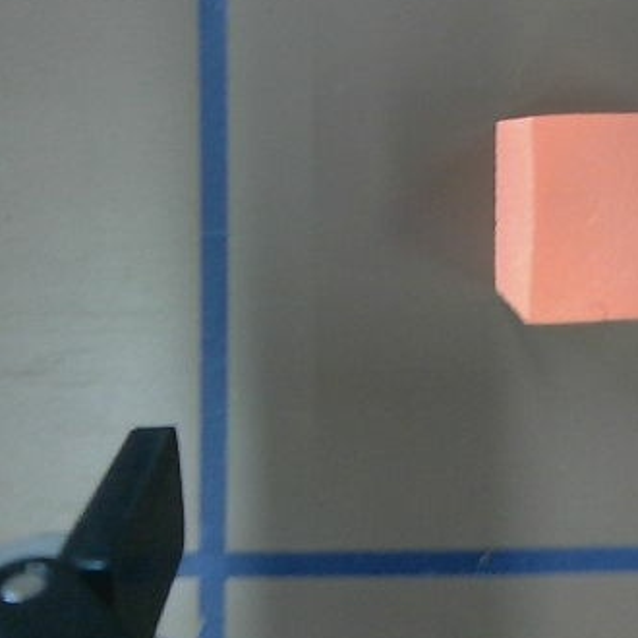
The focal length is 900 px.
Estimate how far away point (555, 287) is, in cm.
26.4
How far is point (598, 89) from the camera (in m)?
0.32
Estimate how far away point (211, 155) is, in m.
0.32
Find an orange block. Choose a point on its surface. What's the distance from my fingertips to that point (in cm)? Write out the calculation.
Where the fingertips would meet: pixel (450, 450), depth ≈ 15.9 cm
Orange block: pixel (611, 203), depth ≈ 26.2 cm
Ahead = object depth - fingertip depth = 26.2 - 15.9 = 10.3 cm
Right of the fingertips ≈ 5.4 cm
Down from the fingertips ≈ -4.7 cm
Distance = √(ahead² + right² + down²) = √(10.3² + 5.4² + (-4.7)²) = 12.5 cm
